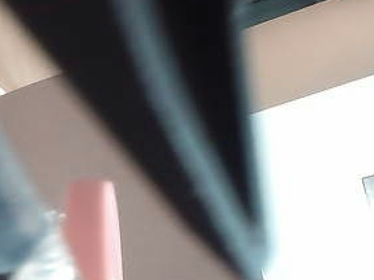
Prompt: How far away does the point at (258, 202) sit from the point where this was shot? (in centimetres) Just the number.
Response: 8.9

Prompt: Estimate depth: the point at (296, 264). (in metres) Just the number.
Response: 2.147

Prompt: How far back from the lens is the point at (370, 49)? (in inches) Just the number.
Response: 90.7

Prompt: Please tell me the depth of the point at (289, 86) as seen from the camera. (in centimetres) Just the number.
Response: 223.3

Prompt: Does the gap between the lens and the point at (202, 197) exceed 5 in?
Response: No.

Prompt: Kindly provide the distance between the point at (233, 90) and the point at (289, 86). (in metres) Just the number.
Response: 2.185

